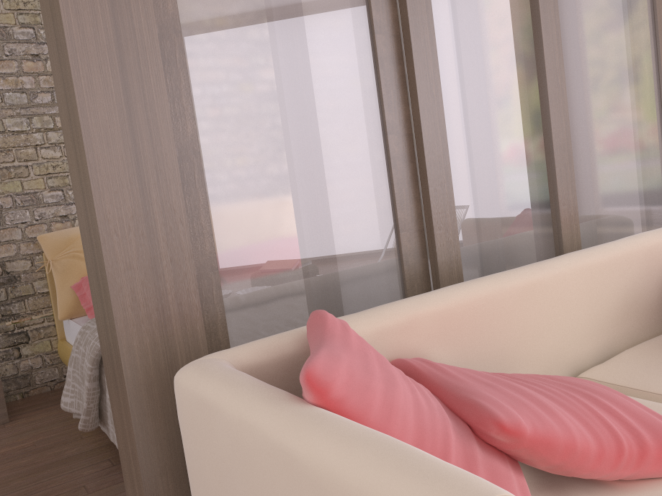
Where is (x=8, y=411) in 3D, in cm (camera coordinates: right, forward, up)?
(-186, 368, -94)

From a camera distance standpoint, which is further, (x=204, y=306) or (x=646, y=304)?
(x=646, y=304)

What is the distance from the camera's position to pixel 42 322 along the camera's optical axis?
396cm

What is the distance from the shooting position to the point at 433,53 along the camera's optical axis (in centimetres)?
196

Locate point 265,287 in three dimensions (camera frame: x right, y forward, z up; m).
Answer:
(-0.18, 1.73, -0.11)

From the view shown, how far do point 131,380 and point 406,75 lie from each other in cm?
124

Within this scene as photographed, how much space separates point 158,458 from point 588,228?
5.52ft

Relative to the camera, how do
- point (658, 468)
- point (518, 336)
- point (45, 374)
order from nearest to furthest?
point (658, 468)
point (518, 336)
point (45, 374)

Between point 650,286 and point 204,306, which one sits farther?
point 650,286

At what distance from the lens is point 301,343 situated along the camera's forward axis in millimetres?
1400

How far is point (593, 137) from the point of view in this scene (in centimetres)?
233

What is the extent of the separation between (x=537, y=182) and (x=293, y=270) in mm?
999

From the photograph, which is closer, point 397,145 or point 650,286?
point 397,145

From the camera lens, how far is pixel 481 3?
2.08 meters

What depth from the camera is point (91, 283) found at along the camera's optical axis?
153 centimetres

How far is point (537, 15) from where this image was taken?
2.15 m

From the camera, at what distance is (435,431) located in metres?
1.07

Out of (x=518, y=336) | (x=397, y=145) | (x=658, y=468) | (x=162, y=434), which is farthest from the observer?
(x=397, y=145)

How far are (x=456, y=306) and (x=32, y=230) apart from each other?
124 inches

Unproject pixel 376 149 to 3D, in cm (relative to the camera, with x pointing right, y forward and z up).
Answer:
(14, 192, 30)

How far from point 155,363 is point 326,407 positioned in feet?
2.08

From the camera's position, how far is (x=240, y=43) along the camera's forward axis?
1.68 metres

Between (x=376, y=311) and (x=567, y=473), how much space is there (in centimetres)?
56
